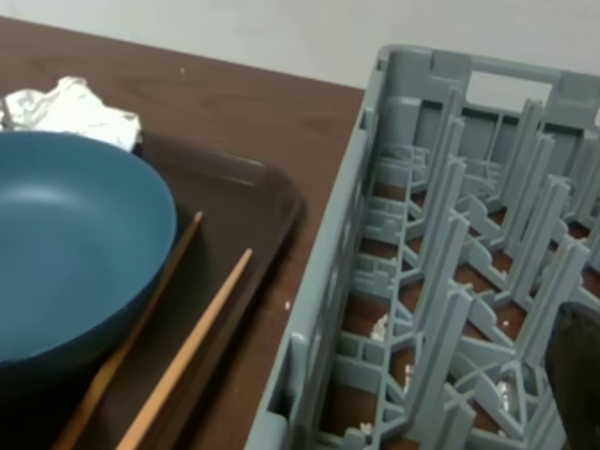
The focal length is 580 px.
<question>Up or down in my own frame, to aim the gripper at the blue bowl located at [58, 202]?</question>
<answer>Down.</answer>
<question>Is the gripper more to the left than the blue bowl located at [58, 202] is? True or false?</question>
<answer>False.</answer>
